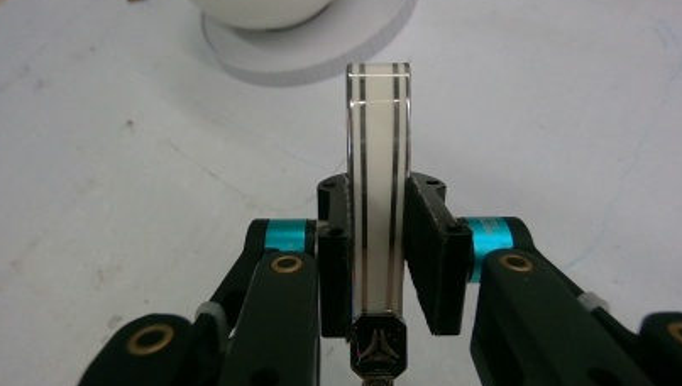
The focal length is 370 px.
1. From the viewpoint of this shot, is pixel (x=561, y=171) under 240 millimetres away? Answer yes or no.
Yes
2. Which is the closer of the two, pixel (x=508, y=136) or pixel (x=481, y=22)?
Pixel (x=508, y=136)
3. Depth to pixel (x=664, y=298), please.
Roughly 153 millimetres
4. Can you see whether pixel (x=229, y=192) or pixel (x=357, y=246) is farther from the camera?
Pixel (x=229, y=192)
